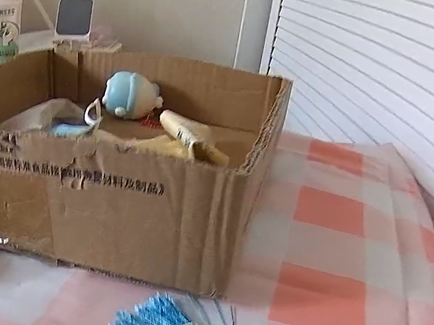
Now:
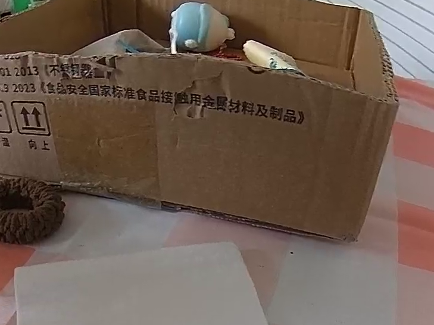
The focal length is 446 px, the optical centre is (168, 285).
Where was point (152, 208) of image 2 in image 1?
[50, 264]
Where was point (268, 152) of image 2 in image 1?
[137, 219]
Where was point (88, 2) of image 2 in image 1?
[35, 68]
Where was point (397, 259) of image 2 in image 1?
[267, 316]
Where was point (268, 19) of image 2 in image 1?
[195, 88]
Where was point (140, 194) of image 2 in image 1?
[40, 252]
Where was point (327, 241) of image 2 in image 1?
[199, 299]
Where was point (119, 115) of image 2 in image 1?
[20, 184]
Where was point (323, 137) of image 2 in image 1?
[182, 206]
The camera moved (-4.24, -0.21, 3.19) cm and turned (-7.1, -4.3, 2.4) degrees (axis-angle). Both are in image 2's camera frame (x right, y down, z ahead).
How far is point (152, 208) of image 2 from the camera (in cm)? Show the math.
Match in image 1: (50, 264)
Lens distortion: small
Without the rotation = (50, 264) rotated by (7.1, 4.3, -2.4) degrees = (82, 213)
Shift in x = 82 − 152 = -70 px
Pixels from centre = 82 − 168 = -86 px
Depth = (focal length × move right − pixels from centre × move ahead) / shift = (446 × (-4.24) − (-86) × 3.19) / (-70) = (-1891.04 − (-274.34)) / (-70) = -1616.7 / (-70) = 23.1 cm
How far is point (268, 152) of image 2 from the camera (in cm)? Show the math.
Match in image 1: (137, 219)
Lens distortion: too large to triangulate
Estimated depth ≈ 17.6 cm
